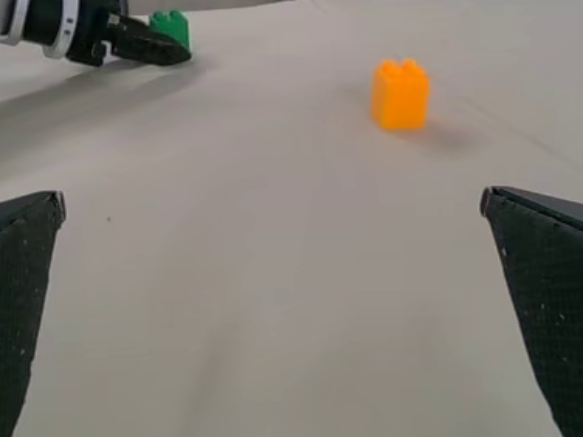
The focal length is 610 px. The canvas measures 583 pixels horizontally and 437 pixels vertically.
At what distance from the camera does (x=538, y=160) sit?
399 millimetres

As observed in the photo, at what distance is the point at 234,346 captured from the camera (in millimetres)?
250

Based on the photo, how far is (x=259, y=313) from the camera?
0.266m

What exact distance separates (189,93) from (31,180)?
6.65 inches

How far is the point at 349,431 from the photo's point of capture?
0.216m

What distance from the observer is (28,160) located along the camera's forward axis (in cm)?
39.0

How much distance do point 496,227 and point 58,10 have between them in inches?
16.84

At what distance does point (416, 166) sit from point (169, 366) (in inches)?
8.44

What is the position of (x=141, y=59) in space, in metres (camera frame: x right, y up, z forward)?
(-0.129, 0.137, 0.506)

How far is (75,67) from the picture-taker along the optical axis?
549 mm

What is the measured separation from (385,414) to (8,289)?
0.557 ft

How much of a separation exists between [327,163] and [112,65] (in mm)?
273

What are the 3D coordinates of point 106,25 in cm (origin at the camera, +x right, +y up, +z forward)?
(-14.9, 15.5, 46.7)

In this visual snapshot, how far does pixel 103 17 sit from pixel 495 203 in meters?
0.431

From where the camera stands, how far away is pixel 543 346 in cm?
9.0

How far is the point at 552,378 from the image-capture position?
8.7 cm

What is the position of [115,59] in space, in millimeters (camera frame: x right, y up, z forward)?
(-170, 154, 567)

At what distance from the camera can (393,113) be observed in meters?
0.422
